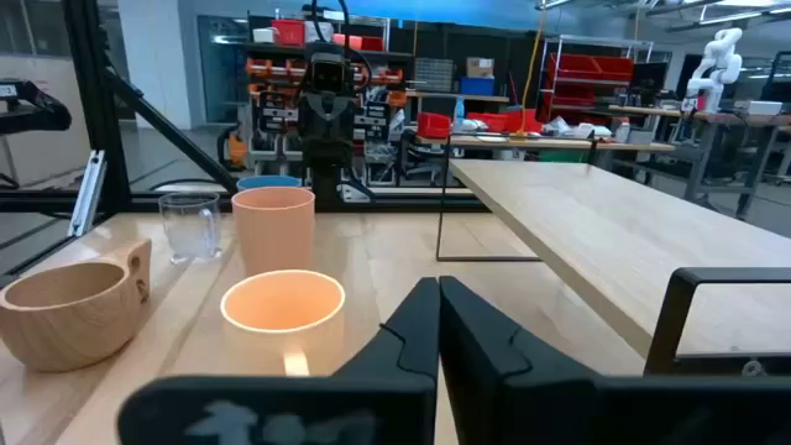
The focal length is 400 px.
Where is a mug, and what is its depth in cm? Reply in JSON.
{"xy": [283, 317], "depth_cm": 32.2}
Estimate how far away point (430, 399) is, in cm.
3.6
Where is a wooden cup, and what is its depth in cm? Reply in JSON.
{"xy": [74, 313], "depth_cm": 30.9}
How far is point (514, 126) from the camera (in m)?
2.690
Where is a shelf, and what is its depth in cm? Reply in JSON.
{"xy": [604, 235], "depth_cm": 27.7}
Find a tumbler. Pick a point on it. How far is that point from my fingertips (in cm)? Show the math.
Where the fingertips would meet: at (436, 292), depth ≈ 10.9 cm
Tumbler: at (273, 228), depth ≈ 35.3 cm
Ahead = object depth - fingertip depth = 35.3 - 10.9 = 24.4 cm
Right of the fingertips ≈ -12.0 cm
Down from the fingertips ≈ -1.6 cm
Straight-line distance = √(ahead² + right² + down²) = √(24.4² + (-12.0)² + (-1.6)²) = 27.2 cm
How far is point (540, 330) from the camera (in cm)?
42.1
